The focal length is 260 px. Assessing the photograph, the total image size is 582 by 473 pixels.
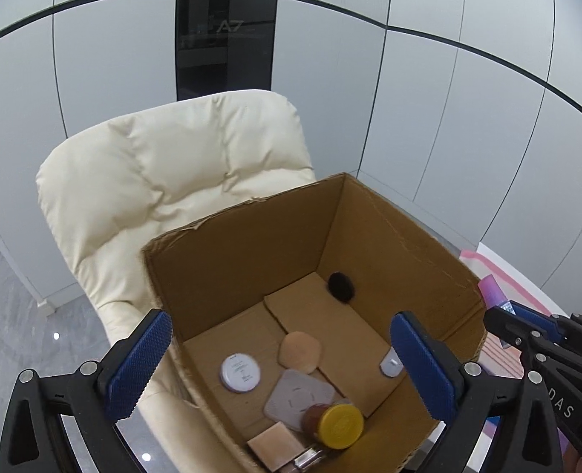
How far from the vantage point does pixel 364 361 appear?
0.378 metres

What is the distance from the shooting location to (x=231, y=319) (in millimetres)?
404

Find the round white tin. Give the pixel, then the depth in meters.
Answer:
(240, 372), 0.327 meters

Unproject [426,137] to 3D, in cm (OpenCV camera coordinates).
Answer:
(73.1, -52.5, 119.4)

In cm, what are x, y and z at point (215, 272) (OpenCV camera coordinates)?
(-9.2, 4.5, 31.1)

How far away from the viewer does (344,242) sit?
422 millimetres

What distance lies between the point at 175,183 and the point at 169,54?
0.527 metres

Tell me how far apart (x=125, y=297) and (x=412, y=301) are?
1.351 feet

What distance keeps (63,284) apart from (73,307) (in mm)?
109

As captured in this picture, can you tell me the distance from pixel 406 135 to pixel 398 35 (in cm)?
59.0

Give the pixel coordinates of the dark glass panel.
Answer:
(227, 26)

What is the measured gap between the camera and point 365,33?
0.986m

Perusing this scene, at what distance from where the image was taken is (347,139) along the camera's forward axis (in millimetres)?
1406

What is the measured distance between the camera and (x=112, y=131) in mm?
308

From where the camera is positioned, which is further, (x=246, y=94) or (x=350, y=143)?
(x=350, y=143)

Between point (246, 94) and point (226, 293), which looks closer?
point (226, 293)

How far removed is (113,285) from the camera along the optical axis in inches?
11.80

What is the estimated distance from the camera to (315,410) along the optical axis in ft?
0.858
